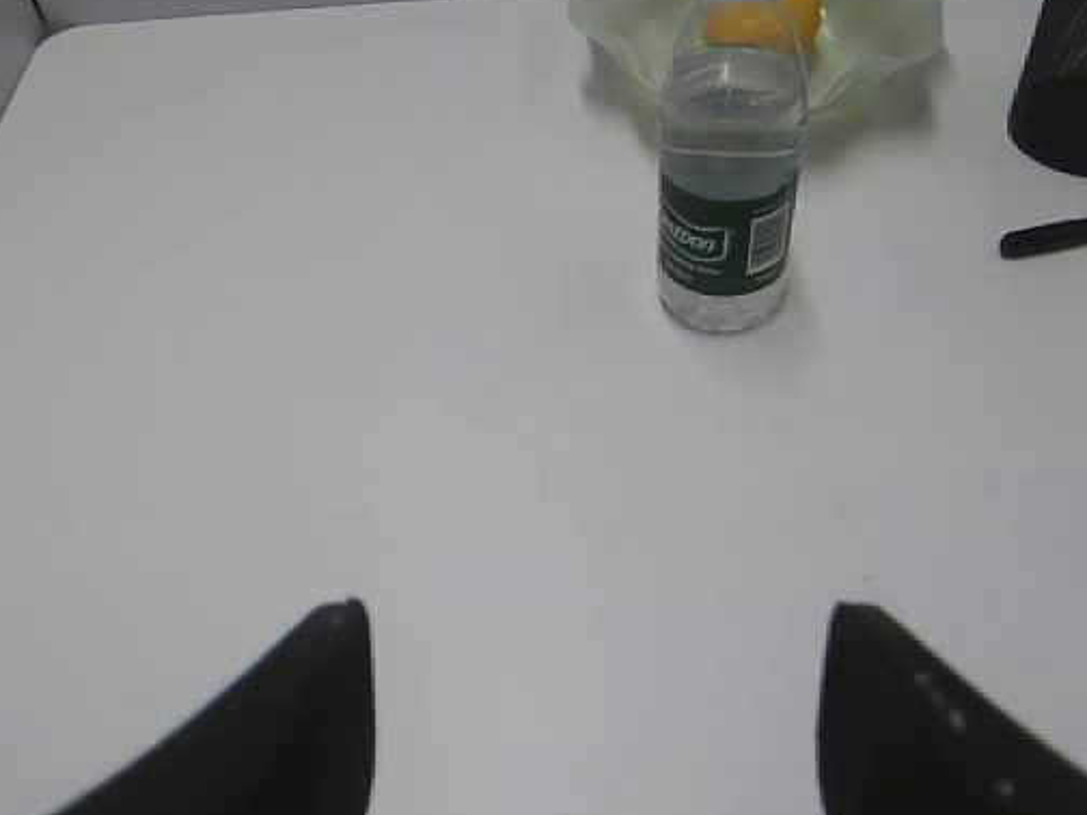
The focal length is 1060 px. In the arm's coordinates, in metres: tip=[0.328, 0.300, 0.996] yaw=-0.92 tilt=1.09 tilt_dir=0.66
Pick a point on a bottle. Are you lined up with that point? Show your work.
Bottle: pixel (734, 98)
Spot straight below the gripper: below the picture
Gap right in the picture ≈ 0.054 m
Gap up in the picture ≈ 0.293 m
Picture right, in the arm's axes = (cos(yaw), sin(yaw)) = (cos(-0.92), sin(-0.92)) = (0.606, -0.796)
Picture up, in the arm's axes = (-sin(yaw), cos(yaw)) = (0.796, 0.606)
Move = gap right * picture right + gap up * picture up = 0.054 * (0.606, -0.796) + 0.293 * (0.796, 0.606) = (0.266, 0.135) m
Goal = tip + move = (0.328, 0.300) + (0.266, 0.135) = (0.594, 0.435) m
Distance to move = sqrt(0.266^2 + 0.135^2) = 0.298 m
Lined up (within 0.02 m)? 0.298 >= 0.02, so no
